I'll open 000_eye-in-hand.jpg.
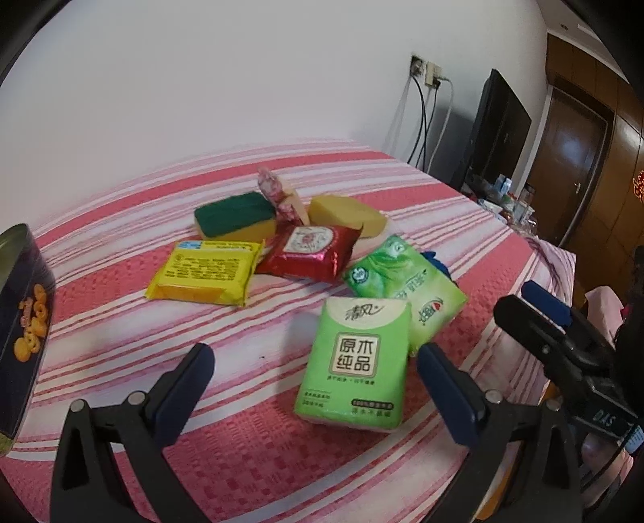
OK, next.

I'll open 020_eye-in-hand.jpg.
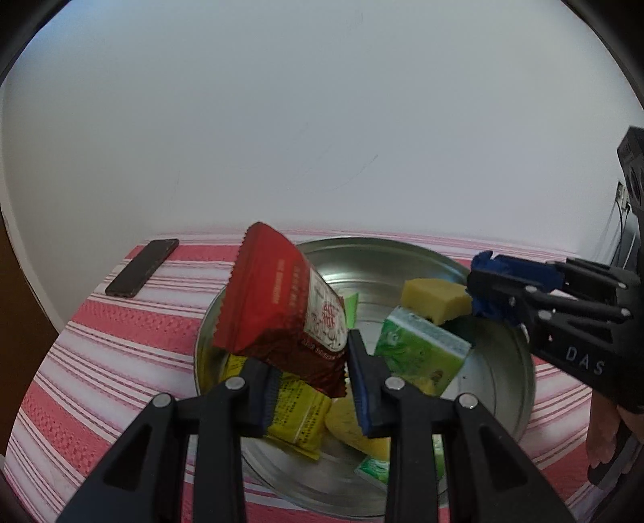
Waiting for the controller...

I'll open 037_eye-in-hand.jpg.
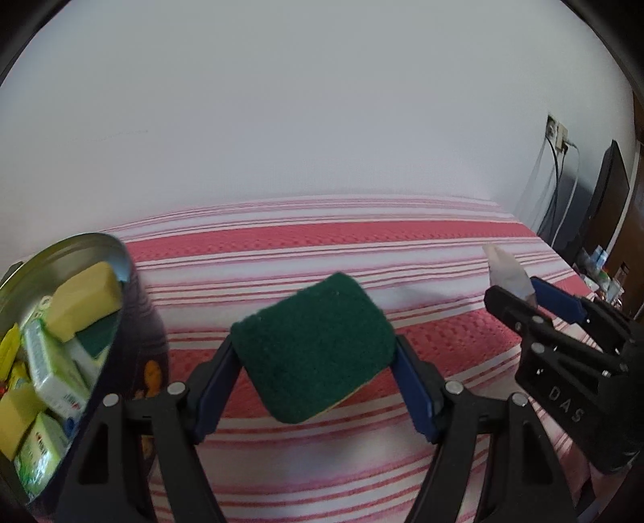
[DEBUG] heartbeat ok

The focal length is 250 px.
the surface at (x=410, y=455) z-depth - 10.8 centimetres
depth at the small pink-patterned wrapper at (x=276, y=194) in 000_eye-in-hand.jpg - 18.7 centimetres
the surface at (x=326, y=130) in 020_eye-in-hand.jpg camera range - 34.8 centimetres
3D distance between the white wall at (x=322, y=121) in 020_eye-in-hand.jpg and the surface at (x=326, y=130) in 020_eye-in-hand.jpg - 1.6 centimetres
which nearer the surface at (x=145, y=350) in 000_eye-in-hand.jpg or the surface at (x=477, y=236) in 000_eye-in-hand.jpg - the surface at (x=145, y=350) in 000_eye-in-hand.jpg
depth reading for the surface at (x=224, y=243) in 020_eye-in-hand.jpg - 41.1 centimetres
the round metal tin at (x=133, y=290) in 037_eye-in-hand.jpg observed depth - 11.5 centimetres
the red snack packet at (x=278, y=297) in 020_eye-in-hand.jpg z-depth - 7.2 centimetres
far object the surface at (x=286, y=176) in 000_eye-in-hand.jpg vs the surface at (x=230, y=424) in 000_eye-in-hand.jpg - the surface at (x=286, y=176) in 000_eye-in-hand.jpg
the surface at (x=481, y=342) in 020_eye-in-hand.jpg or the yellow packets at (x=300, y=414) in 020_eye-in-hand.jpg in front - the yellow packets at (x=300, y=414) in 020_eye-in-hand.jpg
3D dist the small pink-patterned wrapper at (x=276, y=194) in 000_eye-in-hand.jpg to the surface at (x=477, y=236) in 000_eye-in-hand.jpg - 27.2 centimetres
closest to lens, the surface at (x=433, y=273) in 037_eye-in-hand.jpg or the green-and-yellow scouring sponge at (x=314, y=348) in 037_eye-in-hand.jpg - the green-and-yellow scouring sponge at (x=314, y=348) in 037_eye-in-hand.jpg
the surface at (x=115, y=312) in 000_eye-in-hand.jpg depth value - 14.5 centimetres
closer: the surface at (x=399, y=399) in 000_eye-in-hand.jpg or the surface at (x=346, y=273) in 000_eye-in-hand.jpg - the surface at (x=399, y=399) in 000_eye-in-hand.jpg
